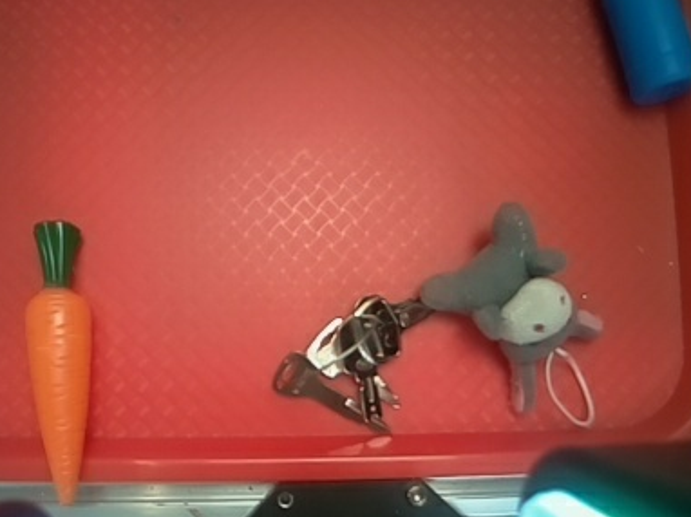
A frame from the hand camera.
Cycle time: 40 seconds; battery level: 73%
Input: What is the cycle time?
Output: The cycle time is 40 seconds.
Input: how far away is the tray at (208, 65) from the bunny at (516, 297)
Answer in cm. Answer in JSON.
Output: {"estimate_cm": 18.2}
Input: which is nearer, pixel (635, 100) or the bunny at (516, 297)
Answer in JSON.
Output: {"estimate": "bunny at (516, 297)"}
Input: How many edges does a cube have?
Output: Twelve edges
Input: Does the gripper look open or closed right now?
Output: It looks open
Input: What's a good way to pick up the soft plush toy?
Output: Gently squeeze its body
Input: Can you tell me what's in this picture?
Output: A red textured tray holds an orange toy carrot with a green top, a bunch of keys, a grey plush animal and part of a blue cylindrical object.
